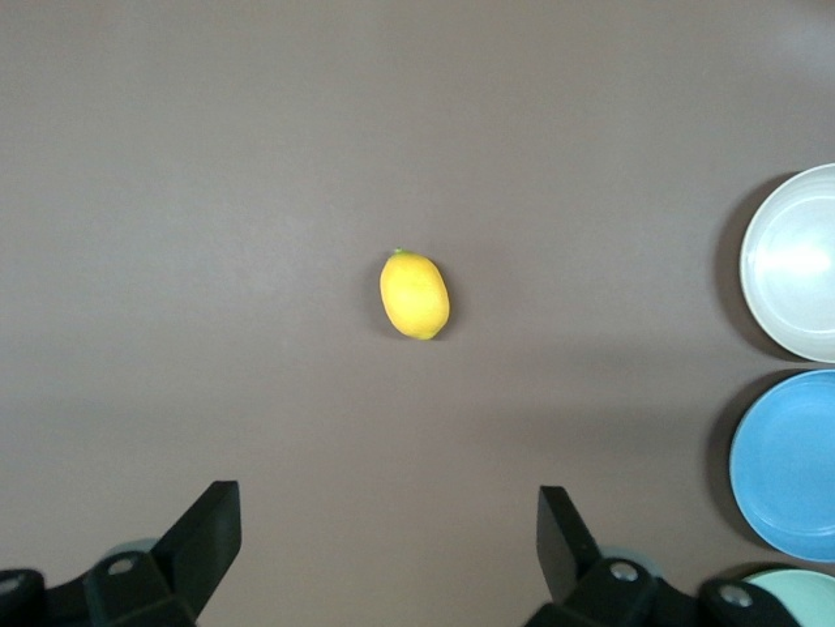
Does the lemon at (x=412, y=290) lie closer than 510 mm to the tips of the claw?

yes

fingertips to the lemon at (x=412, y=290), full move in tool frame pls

right: 2 mm, up: 61 mm, forward: 320 mm

